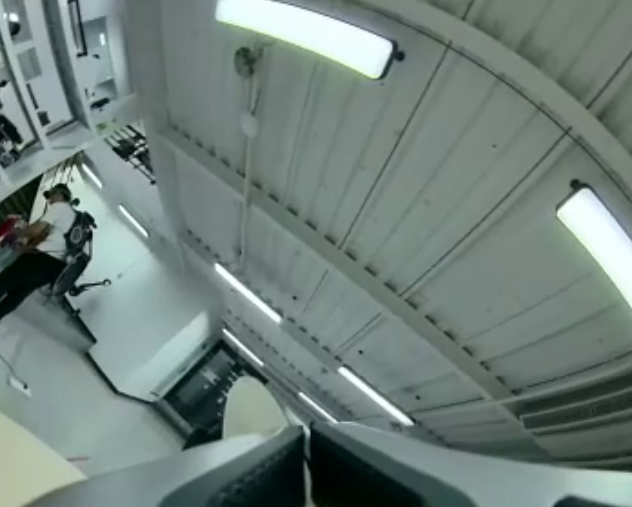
In this photo, does the spot at <418, 109> lie less than 0.6 meters from the point the shot was taken from?
A) No
B) Yes
A
In this photo, does the spot at <385, 380> lie less than 7.4 meters from the point the shot was taken from?
A) No
B) Yes
B
In this photo, does the spot at <333, 59> lie less than 1.8 meters from the point the shot was taken from?
A) No
B) Yes
B
In this photo, does the spot at <505, 75> lie less than 0.46 meters from the point the shot was taken from?
A) No
B) Yes
A
In this photo, does the spot at <93, 402> lie less than 6.7 meters from the point the shot was taken from?
A) Yes
B) No
A
In this photo, does the spot at <275, 246> lie less than 2.2 meters from the point the shot was taken from?
A) No
B) Yes
A
What depth would a depth sensor at the camera report for the spot at <411, 333>?
A) 2.42 meters
B) 1.25 meters
C) 0.64 meters
A
The spot at <411, 333> to the spot at <505, 75>, how far?
A) 1.20 meters
B) 2.09 meters
C) 3.63 meters
D) 6.30 meters
B
